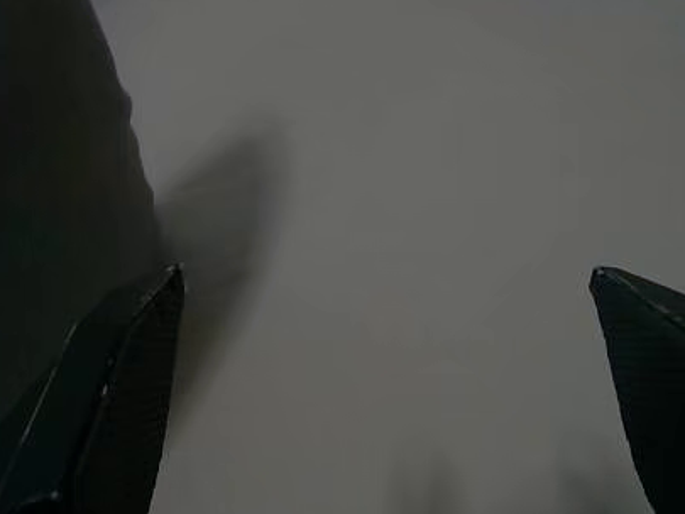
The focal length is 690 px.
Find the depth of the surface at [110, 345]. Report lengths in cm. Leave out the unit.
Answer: 8.3
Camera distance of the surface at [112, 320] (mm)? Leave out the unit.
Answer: 89
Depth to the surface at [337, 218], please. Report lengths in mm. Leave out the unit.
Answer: 451
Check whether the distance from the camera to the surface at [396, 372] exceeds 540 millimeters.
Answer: No
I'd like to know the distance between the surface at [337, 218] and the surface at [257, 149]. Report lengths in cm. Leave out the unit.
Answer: 11.6
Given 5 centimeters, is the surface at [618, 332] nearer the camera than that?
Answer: No
